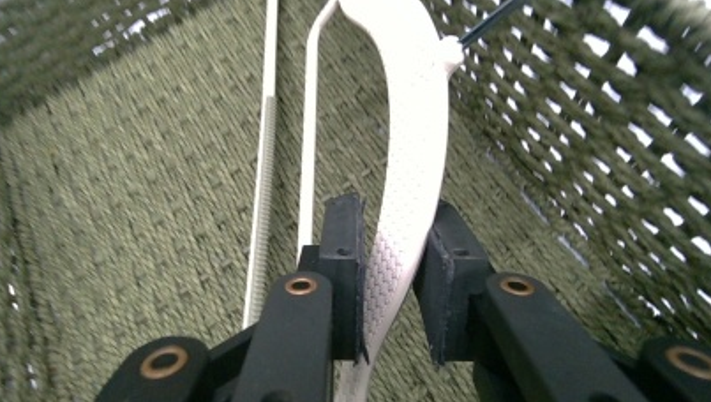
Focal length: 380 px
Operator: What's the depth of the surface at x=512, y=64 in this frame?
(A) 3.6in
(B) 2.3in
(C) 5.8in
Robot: (C) 5.8in
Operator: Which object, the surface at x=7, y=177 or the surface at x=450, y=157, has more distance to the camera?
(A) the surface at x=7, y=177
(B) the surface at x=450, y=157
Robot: (A) the surface at x=7, y=177
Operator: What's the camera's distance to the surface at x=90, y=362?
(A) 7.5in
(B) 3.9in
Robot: (A) 7.5in
